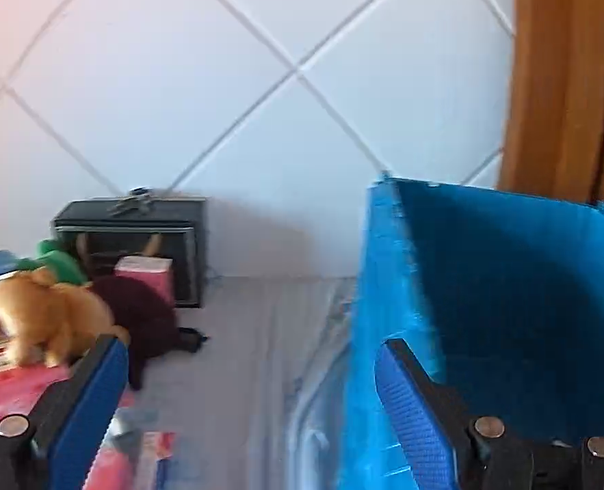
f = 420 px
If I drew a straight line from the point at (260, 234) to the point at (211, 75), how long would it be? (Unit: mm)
321 mm
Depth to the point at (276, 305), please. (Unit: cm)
76.9 cm
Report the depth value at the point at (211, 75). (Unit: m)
0.692 m
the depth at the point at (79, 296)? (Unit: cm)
45.5 cm
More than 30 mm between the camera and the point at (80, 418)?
Yes
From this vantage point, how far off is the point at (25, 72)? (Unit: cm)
63.2 cm
